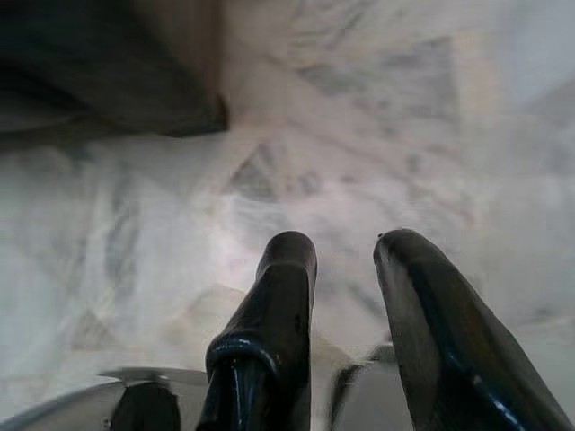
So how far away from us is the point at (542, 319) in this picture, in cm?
53.6 cm

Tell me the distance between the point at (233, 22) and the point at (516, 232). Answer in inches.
28.2 in

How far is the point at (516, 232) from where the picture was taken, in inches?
22.1 in

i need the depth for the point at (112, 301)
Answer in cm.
77.6 cm

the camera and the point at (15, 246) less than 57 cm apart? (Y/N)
N

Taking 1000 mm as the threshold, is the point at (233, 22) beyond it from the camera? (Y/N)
N

